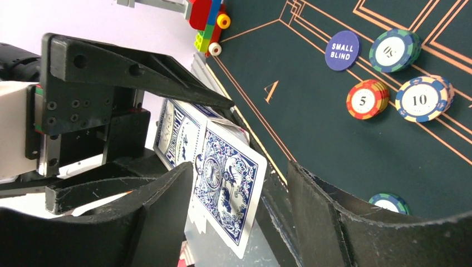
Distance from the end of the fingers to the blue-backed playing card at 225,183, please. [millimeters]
8 mm
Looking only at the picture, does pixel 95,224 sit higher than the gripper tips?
no
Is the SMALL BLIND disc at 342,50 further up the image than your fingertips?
yes
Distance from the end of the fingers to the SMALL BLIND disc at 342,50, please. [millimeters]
234 mm
